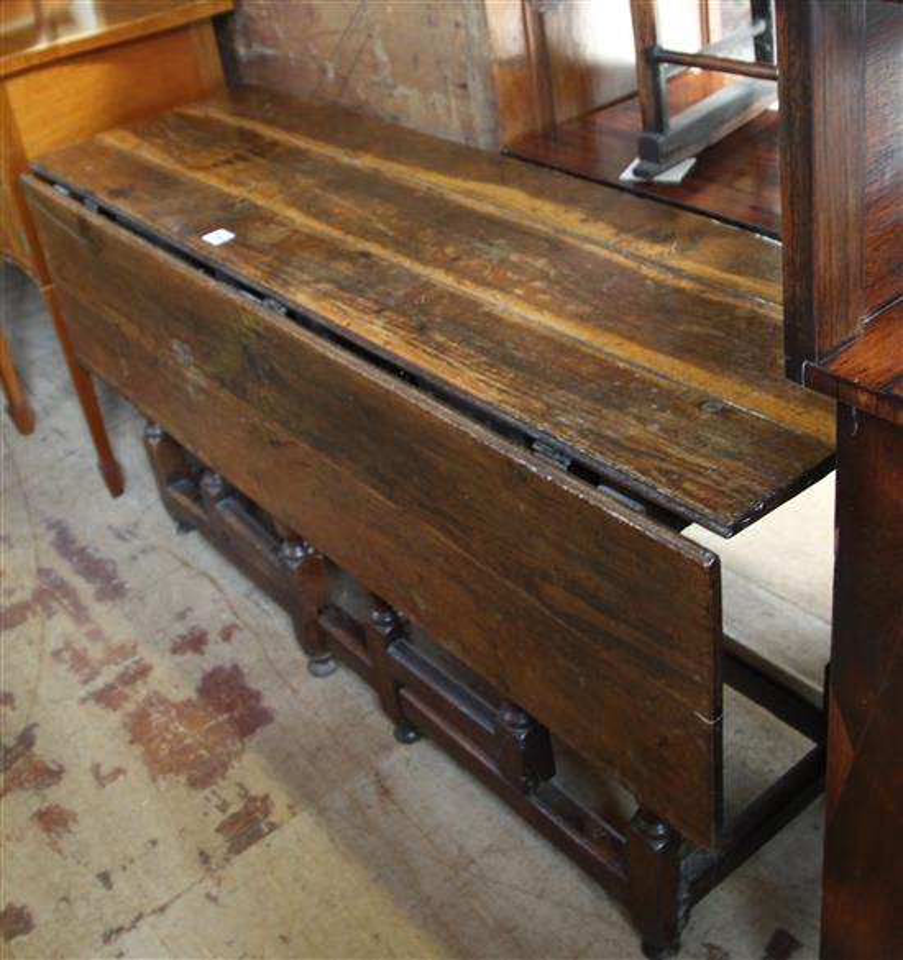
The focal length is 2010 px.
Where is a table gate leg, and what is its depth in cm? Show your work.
Position in the image: (383, 667)
Endpoints: (375, 601), (401, 742)
Apparent span = sqrt((401 - 375)^2 + (742 - 601)^2) = 143 px
True span ≈ 25.0 cm
Distance = focal length * true span / apparent span = 2010 * 25.0 / 143 = 351.4 cm
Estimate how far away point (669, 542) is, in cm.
259.9
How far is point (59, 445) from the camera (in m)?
4.807
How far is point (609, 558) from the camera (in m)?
2.699
